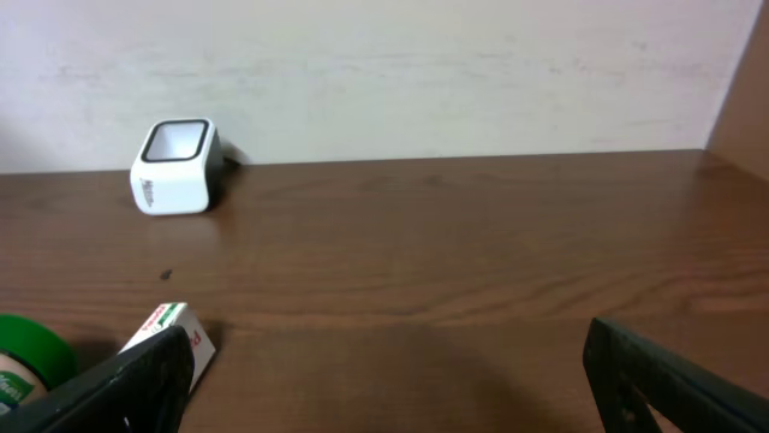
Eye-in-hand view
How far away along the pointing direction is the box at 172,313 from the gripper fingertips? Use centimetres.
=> 14.0cm from the fingertips.
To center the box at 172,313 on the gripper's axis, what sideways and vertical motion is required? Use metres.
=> Go 0.143m to the left and 0.100m down.
